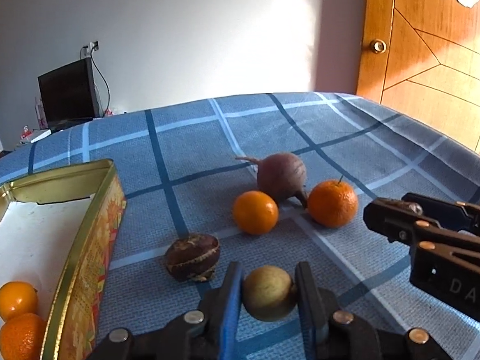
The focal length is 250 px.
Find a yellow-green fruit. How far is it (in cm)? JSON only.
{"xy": [270, 293], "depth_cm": 9.9}
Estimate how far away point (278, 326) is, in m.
0.15
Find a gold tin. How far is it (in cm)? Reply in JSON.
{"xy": [83, 250], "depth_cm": 13.6}
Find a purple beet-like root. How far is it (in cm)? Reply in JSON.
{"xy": [281, 177], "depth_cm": 23.9}
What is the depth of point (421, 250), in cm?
8.6
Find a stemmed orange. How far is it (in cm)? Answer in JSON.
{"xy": [333, 203], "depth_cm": 21.5}
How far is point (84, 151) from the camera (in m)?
0.28
